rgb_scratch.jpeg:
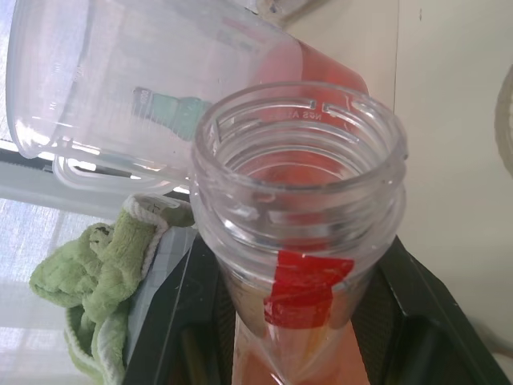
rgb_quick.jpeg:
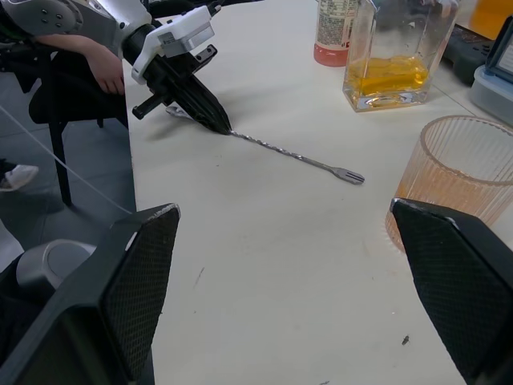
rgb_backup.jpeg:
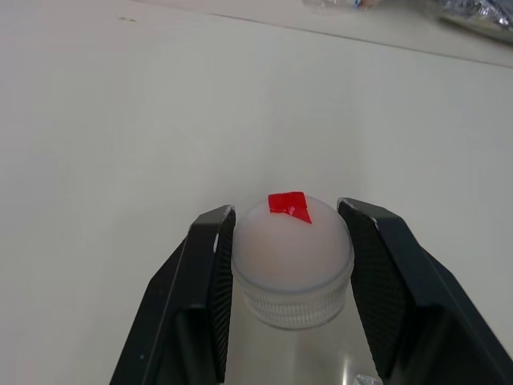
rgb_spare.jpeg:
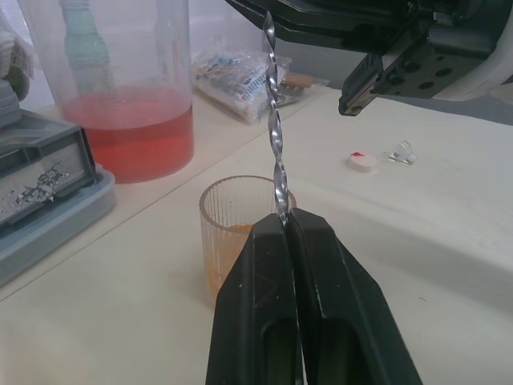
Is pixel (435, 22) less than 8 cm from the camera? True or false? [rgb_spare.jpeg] False
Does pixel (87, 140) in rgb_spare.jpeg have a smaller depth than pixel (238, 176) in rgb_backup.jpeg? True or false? False
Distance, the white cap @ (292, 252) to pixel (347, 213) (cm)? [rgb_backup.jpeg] 2.2 cm
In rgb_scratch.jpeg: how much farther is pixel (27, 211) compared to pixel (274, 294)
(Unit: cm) 48.6 cm
